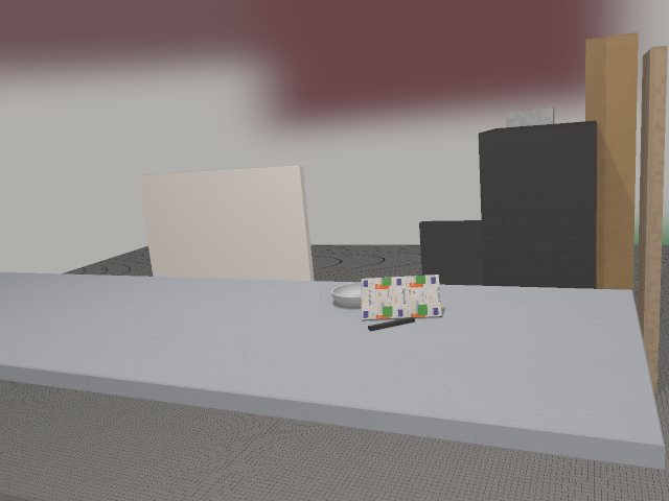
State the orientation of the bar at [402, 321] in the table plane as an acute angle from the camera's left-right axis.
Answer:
20°
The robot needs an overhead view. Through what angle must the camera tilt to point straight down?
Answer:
78°
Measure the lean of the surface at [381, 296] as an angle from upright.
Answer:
43°
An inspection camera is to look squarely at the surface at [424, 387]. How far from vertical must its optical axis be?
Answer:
0°
